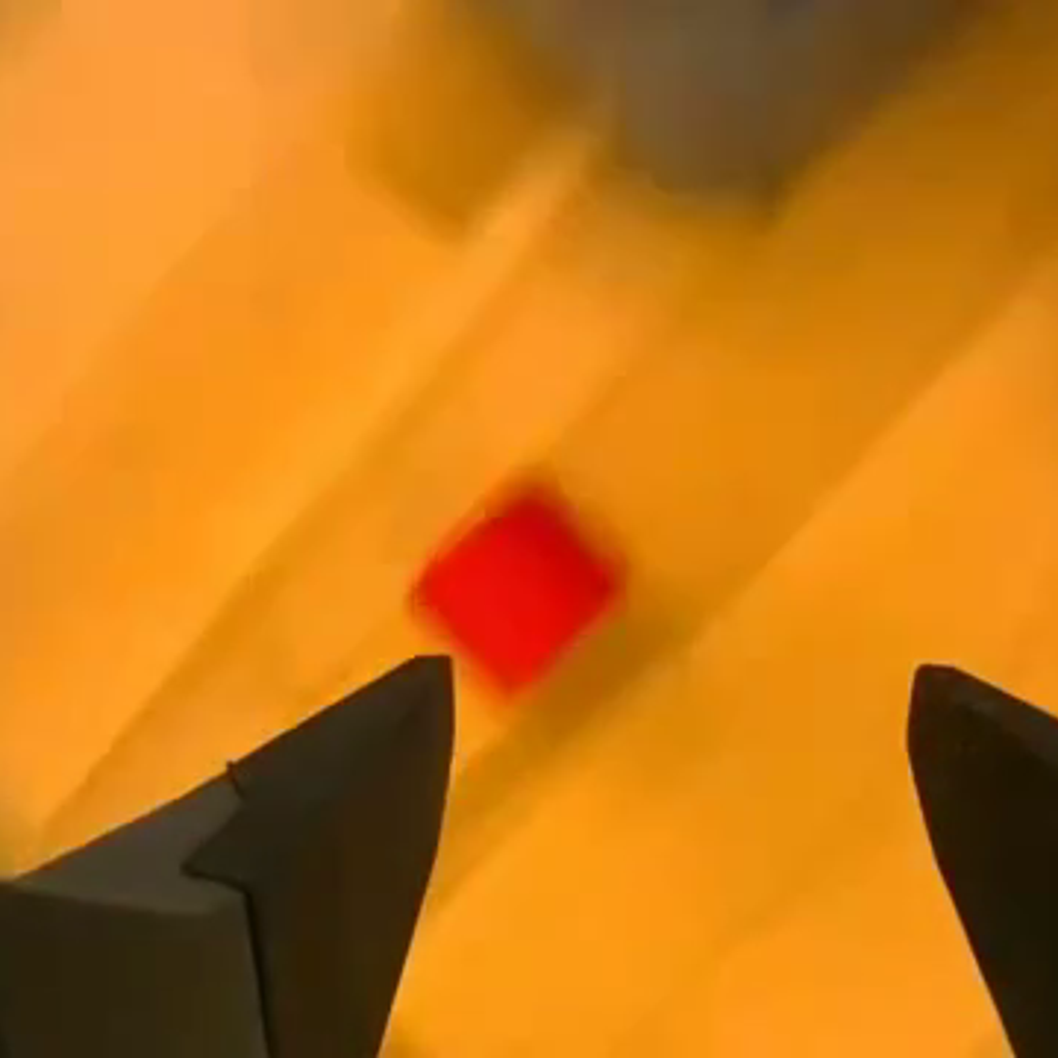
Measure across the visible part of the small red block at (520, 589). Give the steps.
Real span ~ 3.5 cm
Opposite edges: (464, 530), (571, 643)
Span in pixels = sqrt((571 - 464)**2 + (643 - 530)**2) = 156 px
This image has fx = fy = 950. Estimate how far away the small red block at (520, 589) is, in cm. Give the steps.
Distance from the camera = focal length * real span / span in pixels = 950 * 3.5 / 156 = 21.3 cm
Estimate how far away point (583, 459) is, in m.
0.219
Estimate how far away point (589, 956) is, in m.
0.211
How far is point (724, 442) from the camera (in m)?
0.215
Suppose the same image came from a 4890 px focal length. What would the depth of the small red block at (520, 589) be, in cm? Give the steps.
Distance from the camera = focal length * real span / span in pixels = 4890 * 3.5 / 156 = 109.7 cm
